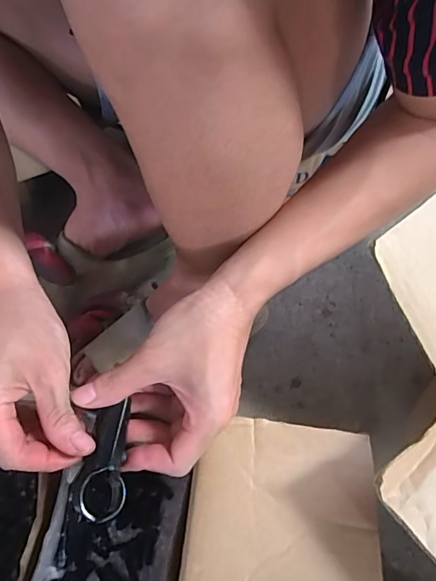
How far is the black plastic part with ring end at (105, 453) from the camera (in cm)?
29.6
